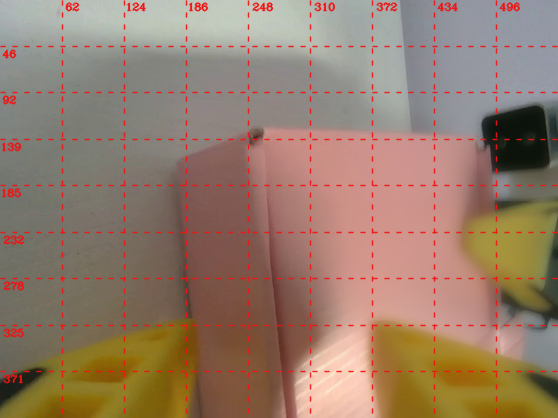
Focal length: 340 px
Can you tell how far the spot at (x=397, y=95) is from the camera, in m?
0.490 m.
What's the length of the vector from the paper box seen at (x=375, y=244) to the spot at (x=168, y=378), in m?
0.071 m.
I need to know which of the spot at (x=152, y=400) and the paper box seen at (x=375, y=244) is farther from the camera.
The paper box seen at (x=375, y=244).
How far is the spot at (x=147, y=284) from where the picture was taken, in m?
0.099 m.
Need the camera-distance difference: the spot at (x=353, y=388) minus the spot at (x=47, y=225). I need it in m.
0.026 m.
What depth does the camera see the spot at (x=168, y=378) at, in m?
0.073 m.
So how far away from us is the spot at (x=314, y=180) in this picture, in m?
0.093 m.
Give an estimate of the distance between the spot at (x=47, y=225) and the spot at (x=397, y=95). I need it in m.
0.501 m.
